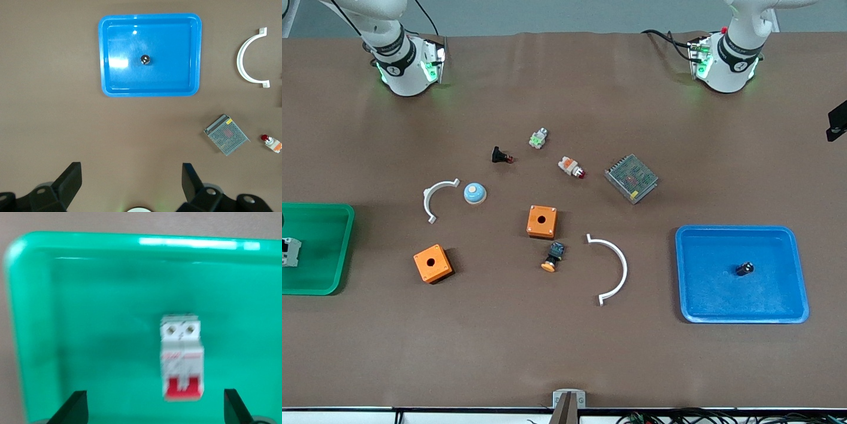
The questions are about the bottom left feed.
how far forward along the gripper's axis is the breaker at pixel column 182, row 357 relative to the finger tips 4 centimeters
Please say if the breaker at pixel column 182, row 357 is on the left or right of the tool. right
